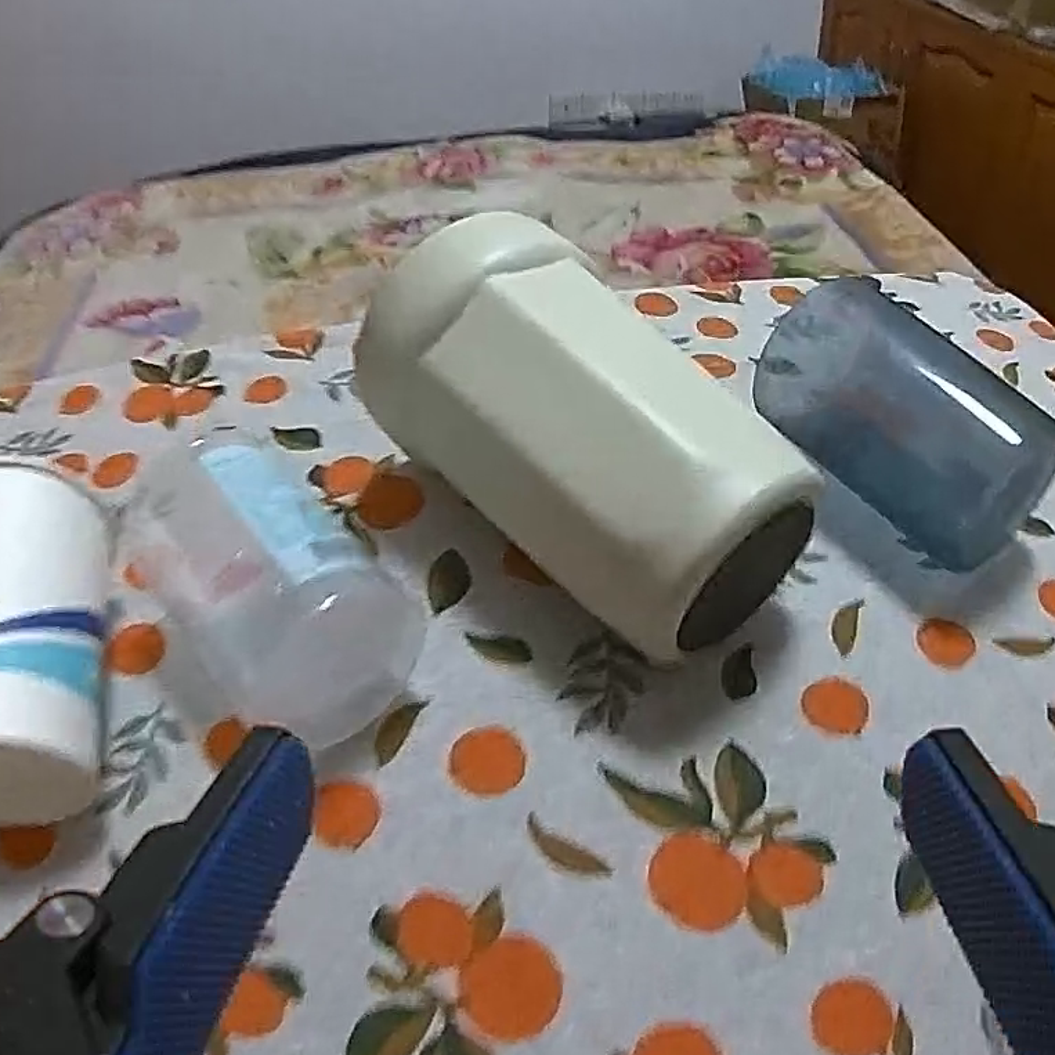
Relative to the camera, the white paper cup sits at a depth of 7.4 in.
The longest visible dimension of the cream faceted tumbler @ (636, 480) is 5.9 in.
The width across the cream faceted tumbler @ (636, 480) works out to 2.8 in.
The camera sees the cream faceted tumbler @ (636, 480) at a depth of 8.4 in.
